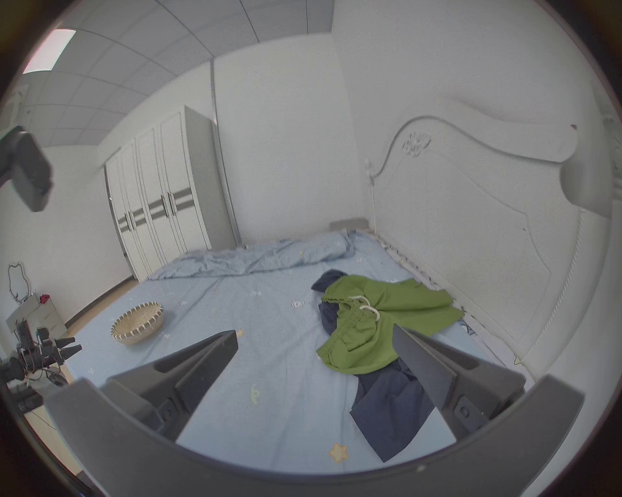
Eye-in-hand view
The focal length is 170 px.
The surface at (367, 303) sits forty-five centimetres from the camera.
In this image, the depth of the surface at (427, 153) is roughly forty-nine centimetres.
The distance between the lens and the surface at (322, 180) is one hundred seventy-eight centimetres.
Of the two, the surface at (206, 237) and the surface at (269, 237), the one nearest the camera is the surface at (206, 237).
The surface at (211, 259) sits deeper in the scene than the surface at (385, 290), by sixty-one centimetres.
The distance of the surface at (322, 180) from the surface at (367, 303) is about one hundred sixty-two centimetres.
